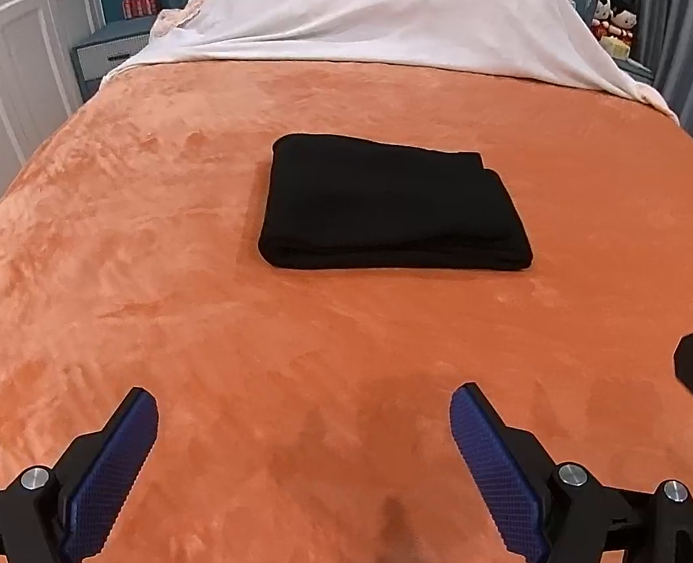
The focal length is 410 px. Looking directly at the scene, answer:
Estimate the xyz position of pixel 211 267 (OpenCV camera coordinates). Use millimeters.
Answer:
(-134, -14, 394)

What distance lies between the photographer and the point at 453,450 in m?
0.286

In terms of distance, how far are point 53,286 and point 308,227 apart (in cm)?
28.7

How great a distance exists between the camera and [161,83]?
2.453ft

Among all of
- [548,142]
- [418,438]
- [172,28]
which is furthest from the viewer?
[172,28]

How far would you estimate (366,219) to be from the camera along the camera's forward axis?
0.419 metres

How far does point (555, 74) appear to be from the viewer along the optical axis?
2.882 ft

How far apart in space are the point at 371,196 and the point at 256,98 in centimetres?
38.3

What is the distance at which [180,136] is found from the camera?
57.7 centimetres

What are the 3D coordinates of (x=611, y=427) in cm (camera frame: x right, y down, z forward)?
(24.2, 12.9, 29.5)

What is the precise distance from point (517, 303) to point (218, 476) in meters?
0.314

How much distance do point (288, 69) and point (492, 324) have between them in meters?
0.704

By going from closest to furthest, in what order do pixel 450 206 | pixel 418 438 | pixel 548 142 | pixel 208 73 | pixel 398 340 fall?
pixel 418 438 < pixel 398 340 < pixel 450 206 < pixel 548 142 < pixel 208 73

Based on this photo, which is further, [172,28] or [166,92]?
[172,28]

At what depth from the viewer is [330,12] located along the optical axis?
0.830 meters

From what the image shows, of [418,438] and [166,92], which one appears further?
[166,92]

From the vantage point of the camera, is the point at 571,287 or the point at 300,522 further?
the point at 571,287

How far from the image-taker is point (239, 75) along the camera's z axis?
770 mm

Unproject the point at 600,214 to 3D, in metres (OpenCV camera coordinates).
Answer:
(0.371, -0.096, 0.504)

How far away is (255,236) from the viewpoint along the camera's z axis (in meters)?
0.428

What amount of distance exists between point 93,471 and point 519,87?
1.007 metres

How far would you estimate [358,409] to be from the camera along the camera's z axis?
306mm

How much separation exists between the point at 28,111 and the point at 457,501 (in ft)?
5.506
